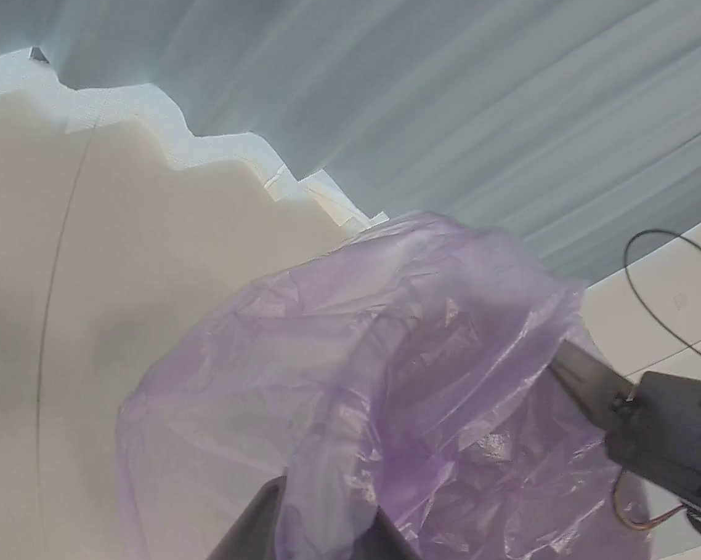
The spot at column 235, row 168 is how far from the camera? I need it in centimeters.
approximately 53.6 centimeters

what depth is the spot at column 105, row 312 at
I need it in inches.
approximately 10.1 inches

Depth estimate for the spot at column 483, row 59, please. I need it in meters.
approximately 0.524 meters

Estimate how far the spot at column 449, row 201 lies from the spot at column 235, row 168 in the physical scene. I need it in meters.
approximately 0.537 meters

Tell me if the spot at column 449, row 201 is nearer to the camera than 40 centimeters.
no

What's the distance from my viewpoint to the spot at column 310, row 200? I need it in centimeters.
approximately 67.3 centimeters

